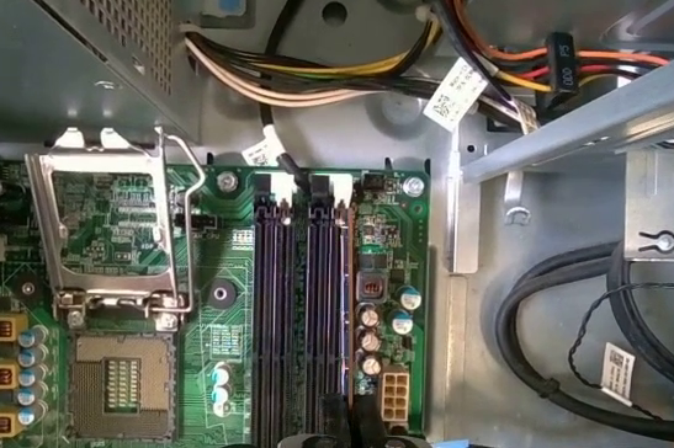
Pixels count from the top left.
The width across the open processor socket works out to 1.6 in.
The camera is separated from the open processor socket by 7.5 in.
